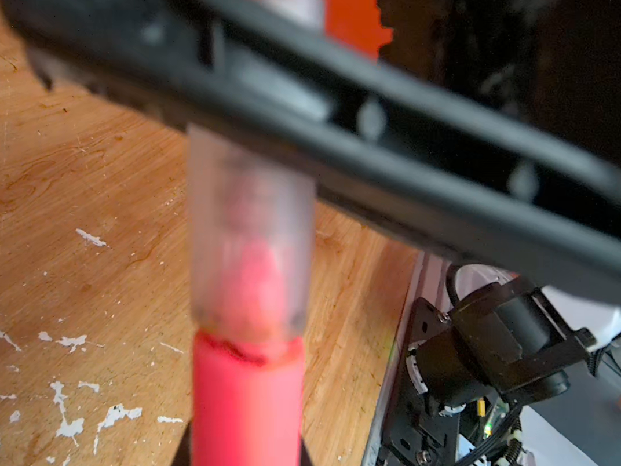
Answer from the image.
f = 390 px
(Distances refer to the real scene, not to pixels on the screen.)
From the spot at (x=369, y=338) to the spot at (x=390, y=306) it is 65 millimetres.
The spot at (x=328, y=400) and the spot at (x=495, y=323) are 151 millimetres apart.
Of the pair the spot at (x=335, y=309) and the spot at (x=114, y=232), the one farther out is the spot at (x=335, y=309).
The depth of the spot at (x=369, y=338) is 442 millimetres.
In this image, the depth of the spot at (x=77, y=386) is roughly 249 millimetres.
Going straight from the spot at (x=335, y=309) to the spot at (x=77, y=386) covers 266 millimetres.
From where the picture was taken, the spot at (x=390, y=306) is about 494 millimetres away.
